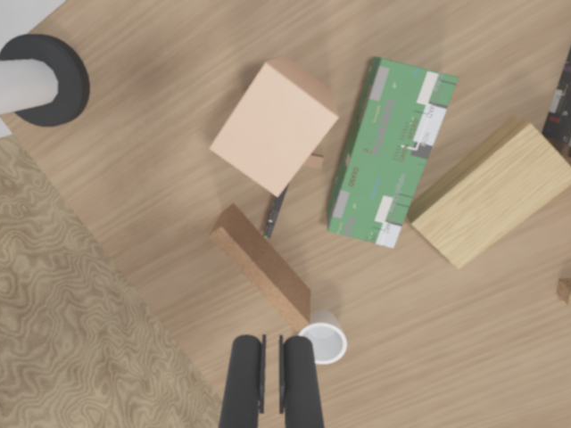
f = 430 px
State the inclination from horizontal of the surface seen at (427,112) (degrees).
0
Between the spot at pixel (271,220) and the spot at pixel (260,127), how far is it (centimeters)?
17.1
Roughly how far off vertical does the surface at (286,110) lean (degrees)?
90
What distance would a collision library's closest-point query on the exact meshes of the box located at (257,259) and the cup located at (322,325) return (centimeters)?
1.6
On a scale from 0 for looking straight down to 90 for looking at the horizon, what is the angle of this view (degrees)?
22
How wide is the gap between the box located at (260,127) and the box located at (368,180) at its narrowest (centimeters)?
2.9
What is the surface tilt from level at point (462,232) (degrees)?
0
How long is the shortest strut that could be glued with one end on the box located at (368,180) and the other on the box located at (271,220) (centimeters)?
4.7
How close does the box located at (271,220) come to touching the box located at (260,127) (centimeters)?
2.9
